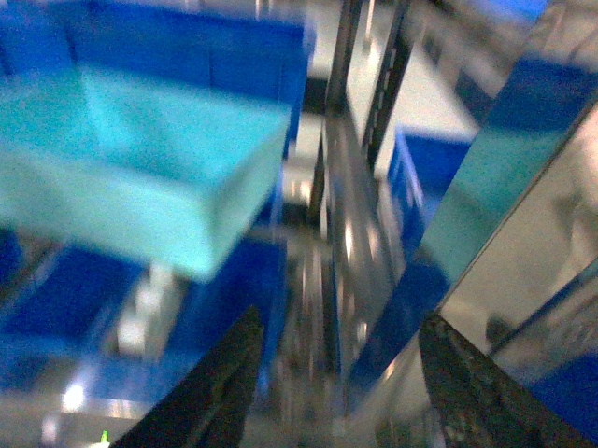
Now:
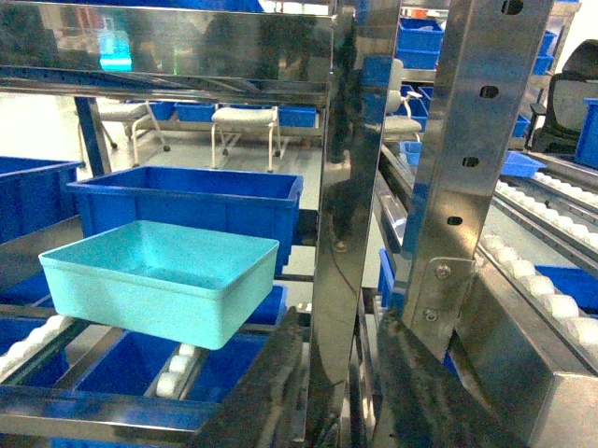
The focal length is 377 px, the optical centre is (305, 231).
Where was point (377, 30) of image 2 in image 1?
out of view
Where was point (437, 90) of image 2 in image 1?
out of view
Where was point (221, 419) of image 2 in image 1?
on the gripper
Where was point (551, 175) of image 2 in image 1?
out of view
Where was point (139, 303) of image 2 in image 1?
[84, 202]
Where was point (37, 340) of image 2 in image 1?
out of view
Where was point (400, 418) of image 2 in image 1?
on the gripper
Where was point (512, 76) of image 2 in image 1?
out of view
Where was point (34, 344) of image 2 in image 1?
out of view
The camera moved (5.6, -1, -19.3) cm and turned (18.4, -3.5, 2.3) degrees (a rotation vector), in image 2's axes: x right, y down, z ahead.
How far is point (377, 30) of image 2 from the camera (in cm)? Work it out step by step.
Same point in image 1: out of view, so can't triangulate
Estimated depth ~ 21.8 cm
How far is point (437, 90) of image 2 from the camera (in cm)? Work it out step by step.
Same point in image 1: out of view, so can't triangulate
Estimated depth ~ 27.5 cm
